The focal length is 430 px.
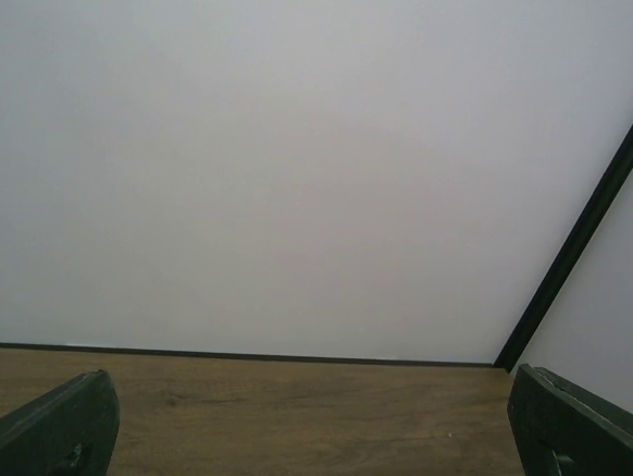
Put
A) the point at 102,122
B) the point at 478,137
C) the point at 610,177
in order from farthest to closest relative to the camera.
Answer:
the point at 610,177 → the point at 478,137 → the point at 102,122

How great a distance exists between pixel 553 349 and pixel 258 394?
0.668 meters

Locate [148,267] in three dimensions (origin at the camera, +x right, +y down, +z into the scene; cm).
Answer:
(-23.5, 4.1, 59.1)

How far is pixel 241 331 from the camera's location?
696 millimetres

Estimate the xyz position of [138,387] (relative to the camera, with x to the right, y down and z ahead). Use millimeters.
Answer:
(-232, 195, 549)

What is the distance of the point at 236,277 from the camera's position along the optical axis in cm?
65.0

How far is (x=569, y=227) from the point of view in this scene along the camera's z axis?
891 mm

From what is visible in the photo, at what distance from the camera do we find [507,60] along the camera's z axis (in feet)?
2.174

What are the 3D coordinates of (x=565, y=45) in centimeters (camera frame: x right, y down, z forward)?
(40.3, -31.2, 69.1)

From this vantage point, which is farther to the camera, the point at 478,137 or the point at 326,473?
the point at 478,137

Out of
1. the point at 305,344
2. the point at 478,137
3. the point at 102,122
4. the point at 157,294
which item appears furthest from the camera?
the point at 305,344

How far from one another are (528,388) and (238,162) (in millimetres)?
527

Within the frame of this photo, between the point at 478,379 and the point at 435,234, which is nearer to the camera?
the point at 435,234

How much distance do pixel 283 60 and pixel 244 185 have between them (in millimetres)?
172

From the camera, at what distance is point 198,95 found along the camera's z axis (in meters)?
0.522

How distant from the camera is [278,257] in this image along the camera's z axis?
0.662 m

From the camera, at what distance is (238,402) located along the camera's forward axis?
58.7cm

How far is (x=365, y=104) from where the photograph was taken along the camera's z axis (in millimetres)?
608

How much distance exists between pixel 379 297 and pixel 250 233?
283 mm

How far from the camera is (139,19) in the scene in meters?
0.465

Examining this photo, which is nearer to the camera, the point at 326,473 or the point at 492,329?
the point at 326,473

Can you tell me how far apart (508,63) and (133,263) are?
63.8 centimetres

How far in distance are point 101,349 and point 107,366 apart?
0.146 ft
